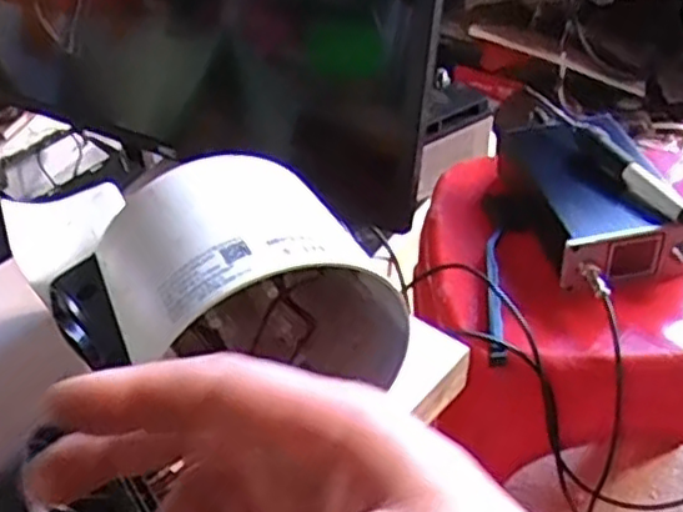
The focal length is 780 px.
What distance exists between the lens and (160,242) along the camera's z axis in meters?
0.38

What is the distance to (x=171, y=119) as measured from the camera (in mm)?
1329

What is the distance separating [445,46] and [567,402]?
106.1 centimetres

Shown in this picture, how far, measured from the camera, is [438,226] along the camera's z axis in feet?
2.04

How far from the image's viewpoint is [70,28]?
1091 mm

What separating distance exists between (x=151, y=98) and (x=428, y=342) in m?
0.94

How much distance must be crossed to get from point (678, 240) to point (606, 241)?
0.06 meters

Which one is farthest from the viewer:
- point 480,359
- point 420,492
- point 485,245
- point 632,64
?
point 632,64

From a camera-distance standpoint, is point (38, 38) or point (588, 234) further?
point (38, 38)

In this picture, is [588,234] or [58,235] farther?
[588,234]

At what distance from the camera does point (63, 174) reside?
46.27 inches

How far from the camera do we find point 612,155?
58.0 cm

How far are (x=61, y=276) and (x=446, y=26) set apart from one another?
3.818 feet

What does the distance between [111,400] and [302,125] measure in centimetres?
62.9

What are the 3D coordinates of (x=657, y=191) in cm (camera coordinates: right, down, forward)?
(22.6, -4.6, 55.4)

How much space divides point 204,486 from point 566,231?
37.3cm

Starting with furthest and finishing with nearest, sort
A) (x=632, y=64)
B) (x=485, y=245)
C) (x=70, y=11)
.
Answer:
(x=632, y=64), (x=70, y=11), (x=485, y=245)

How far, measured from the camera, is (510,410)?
1.723 feet

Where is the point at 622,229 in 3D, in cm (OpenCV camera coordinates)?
(19.3, -1.8, 53.1)

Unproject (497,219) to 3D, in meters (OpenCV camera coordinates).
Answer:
(0.124, -0.029, 0.616)

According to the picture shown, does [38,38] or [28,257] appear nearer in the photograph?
[28,257]

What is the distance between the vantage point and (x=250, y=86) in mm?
1365

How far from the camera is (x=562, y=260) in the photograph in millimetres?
542
